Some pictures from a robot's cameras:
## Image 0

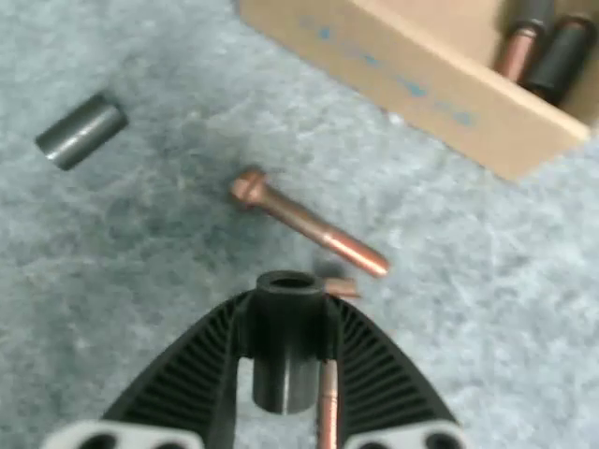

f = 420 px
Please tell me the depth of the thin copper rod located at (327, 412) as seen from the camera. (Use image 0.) 0.166 m
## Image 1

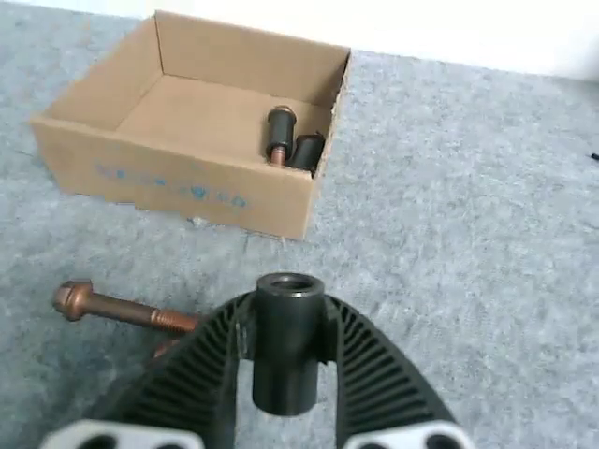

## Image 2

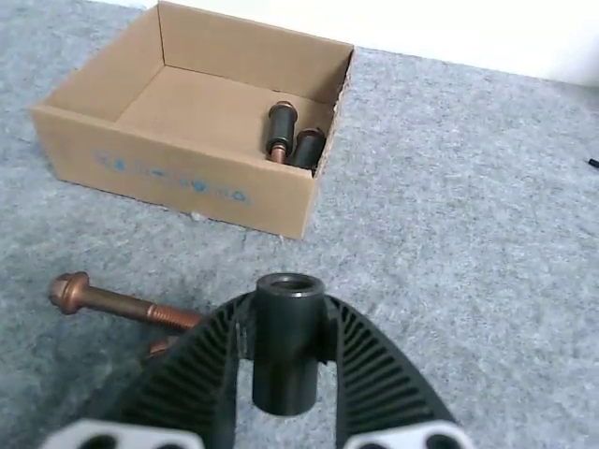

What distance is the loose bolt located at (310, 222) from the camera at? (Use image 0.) 0.177 m
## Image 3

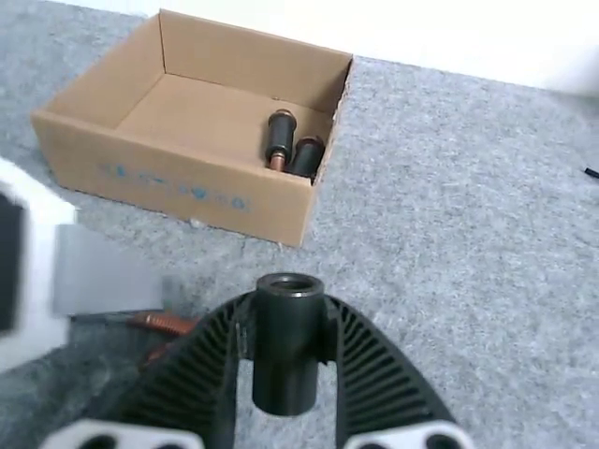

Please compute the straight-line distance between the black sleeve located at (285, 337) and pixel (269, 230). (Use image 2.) 0.143 m
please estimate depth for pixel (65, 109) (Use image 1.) 0.239 m
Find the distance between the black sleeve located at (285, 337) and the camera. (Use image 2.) 0.103 m
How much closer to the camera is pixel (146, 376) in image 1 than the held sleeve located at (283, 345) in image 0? 0.029 m
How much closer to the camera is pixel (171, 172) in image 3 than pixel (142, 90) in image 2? 0.096 m
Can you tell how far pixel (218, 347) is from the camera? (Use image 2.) 0.096 m
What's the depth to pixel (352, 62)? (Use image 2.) 0.293 m
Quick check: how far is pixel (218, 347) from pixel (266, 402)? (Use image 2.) 0.025 m
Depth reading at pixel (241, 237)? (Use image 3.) 0.246 m
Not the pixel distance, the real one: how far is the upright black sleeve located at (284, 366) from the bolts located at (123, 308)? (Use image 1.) 0.121 m
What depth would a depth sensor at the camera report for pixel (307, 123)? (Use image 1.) 0.324 m
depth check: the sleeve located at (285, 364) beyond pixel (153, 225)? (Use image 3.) no
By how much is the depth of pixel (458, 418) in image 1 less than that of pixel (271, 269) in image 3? 0.046 m
